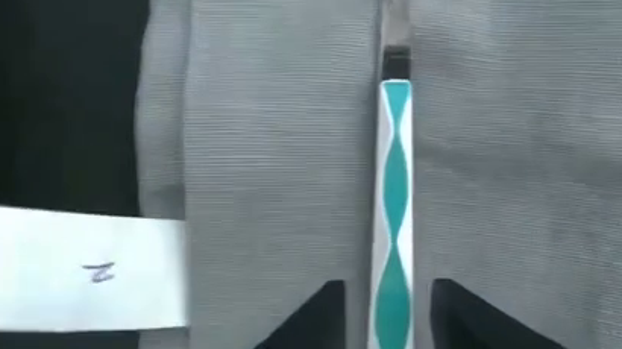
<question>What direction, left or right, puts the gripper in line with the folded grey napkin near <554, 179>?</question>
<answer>Pretty sure it's right.</answer>
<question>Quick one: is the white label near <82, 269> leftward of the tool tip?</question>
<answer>yes</answer>
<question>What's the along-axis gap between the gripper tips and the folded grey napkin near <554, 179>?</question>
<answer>0.6 in from the fingertips.</answer>
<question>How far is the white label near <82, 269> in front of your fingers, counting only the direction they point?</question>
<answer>0.2 in.</answer>
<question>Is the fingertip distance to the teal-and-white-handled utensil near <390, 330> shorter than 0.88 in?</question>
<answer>yes</answer>
